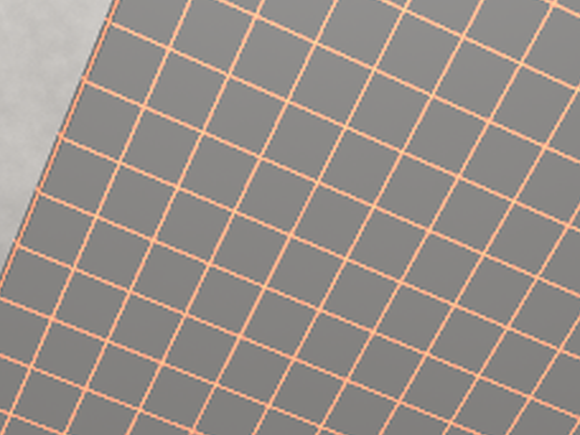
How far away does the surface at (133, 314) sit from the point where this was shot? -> 0.199 m
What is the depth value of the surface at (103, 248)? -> 0.192 m
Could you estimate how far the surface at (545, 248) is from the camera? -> 0.199 m
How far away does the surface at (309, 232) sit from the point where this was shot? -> 0.194 m
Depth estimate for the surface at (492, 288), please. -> 0.202 m
